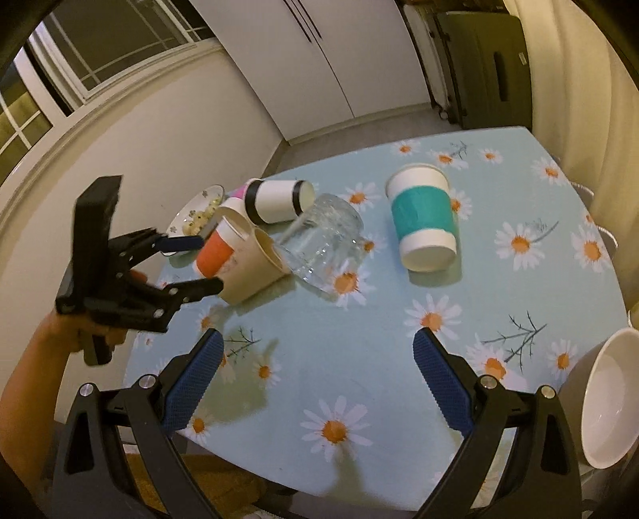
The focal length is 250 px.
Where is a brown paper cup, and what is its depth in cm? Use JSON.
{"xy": [254, 265], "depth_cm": 27.5}
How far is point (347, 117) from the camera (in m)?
1.357
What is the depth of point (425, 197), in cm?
20.6
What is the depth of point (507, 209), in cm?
22.0
